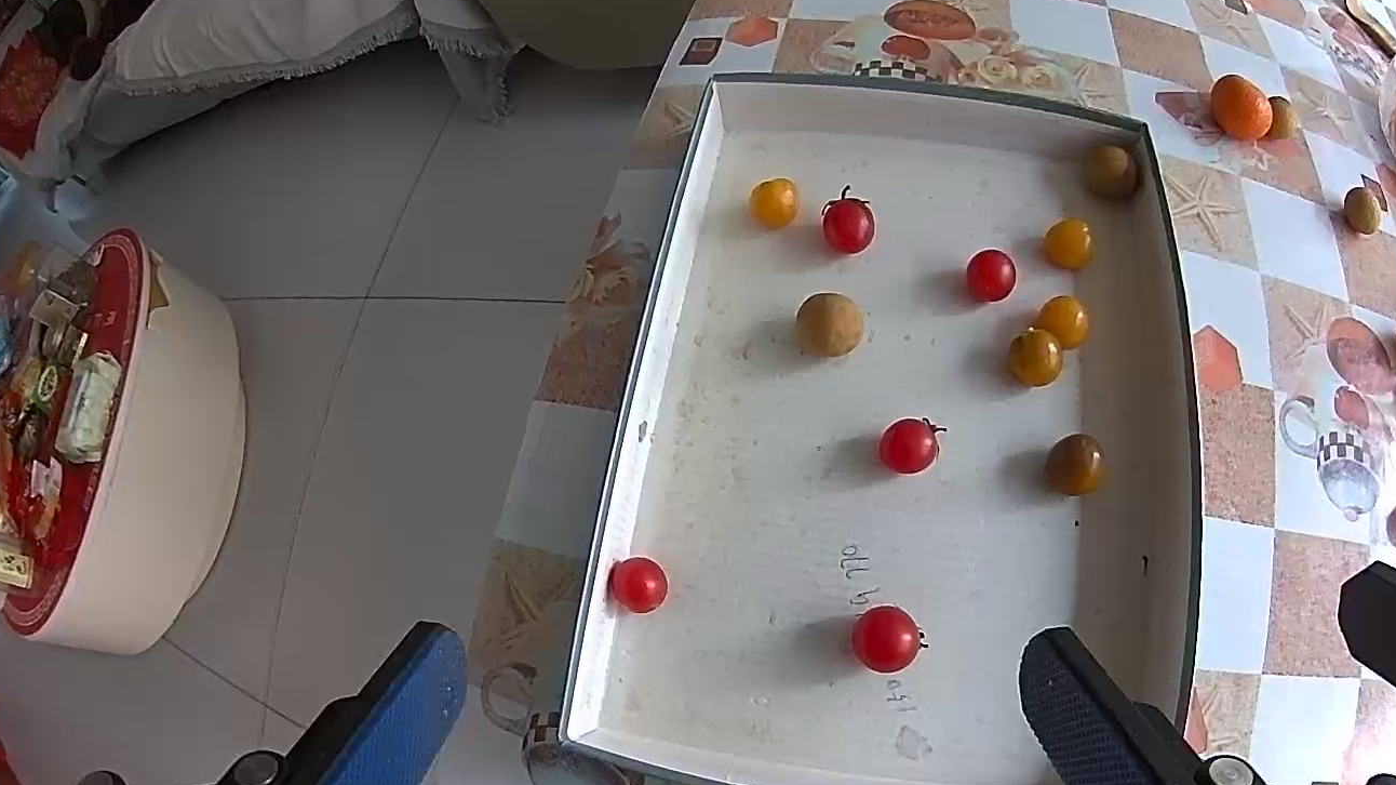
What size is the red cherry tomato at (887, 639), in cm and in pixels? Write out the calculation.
Actual size: about 2.3 cm
Opposite edges: (851, 639), (920, 639)
Size in pixels = 920 - 851 = 69 px
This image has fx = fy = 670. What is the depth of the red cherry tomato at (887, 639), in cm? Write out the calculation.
Depth = focal length * actual size / size in pixels = 670 * 2.3 / 69 = 22.3 cm
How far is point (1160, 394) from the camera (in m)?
0.23
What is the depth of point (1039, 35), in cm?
30.9
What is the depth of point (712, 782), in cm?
19.4
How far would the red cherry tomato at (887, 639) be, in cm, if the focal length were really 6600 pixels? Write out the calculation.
Depth = focal length * actual size / size in pixels = 6600 * 2.3 / 69 = 220.0 cm
